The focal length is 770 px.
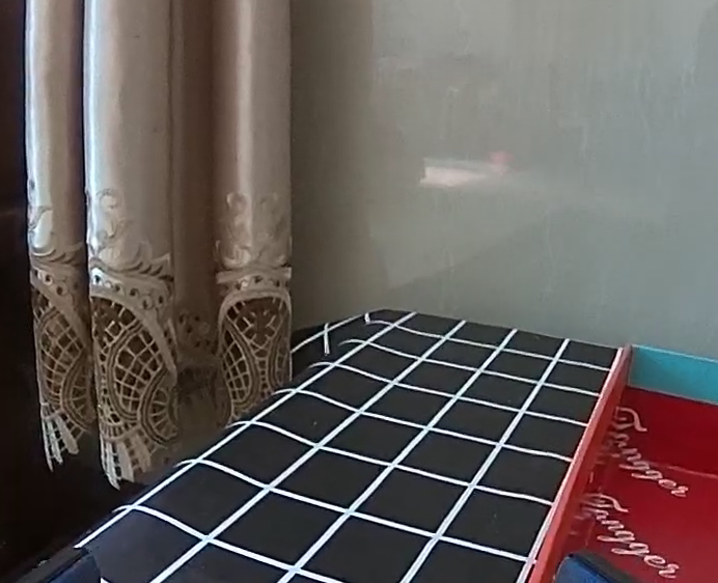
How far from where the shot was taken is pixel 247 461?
33.2cm

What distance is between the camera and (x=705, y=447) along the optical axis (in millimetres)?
329

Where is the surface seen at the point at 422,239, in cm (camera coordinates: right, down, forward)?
(5.0, -4.1, 60.5)

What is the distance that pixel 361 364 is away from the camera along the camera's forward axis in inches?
17.91

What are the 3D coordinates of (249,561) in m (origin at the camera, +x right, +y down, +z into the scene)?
(-0.039, 0.096, 0.262)

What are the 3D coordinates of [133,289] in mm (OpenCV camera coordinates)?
(-157, -3, 526)

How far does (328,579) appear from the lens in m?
0.254

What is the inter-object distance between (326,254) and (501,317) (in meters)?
0.154

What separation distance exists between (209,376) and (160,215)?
0.456 ft

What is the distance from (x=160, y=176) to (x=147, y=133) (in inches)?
1.31

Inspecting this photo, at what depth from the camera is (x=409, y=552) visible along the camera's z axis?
273mm

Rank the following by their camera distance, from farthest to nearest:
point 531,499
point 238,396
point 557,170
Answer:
1. point 238,396
2. point 557,170
3. point 531,499

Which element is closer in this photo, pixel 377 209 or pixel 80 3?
pixel 80 3

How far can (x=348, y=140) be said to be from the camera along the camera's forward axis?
611mm

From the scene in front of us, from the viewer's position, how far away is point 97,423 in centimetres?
56.8

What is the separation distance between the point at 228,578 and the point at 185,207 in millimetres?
358

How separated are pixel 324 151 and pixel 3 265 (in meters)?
0.278

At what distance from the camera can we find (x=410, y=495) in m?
0.313

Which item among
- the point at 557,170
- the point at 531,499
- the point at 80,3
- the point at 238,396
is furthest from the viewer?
the point at 238,396

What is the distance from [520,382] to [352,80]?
288 mm

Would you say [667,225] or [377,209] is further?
[377,209]

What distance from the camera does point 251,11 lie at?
53.1 cm
